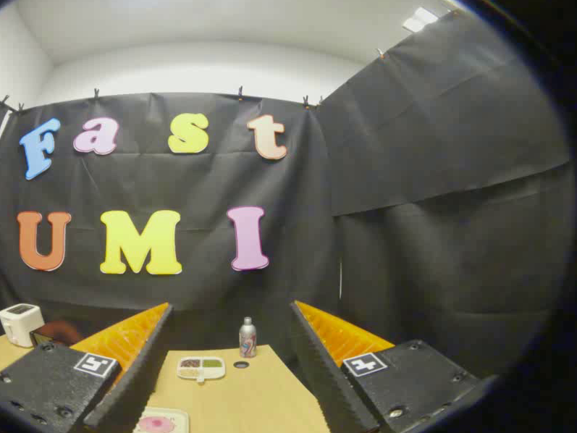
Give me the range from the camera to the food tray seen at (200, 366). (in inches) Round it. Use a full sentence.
Along the camera's viewing axis, the food tray seen at (200, 366) is 23 inches out.
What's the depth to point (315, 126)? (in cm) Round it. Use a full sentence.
Along the camera's viewing axis, point (315, 126) is 120 centimetres out.
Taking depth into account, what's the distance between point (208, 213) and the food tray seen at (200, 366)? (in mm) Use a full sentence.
The actual distance between point (208, 213) and the food tray seen at (200, 366) is close to 677 millimetres.
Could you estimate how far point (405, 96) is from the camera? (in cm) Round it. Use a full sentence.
Measured from the camera, point (405, 96) is 70 centimetres away.
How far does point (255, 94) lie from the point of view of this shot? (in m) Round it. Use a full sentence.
Point (255, 94) appears at a camera distance of 1.13 metres.
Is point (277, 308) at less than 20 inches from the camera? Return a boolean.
false
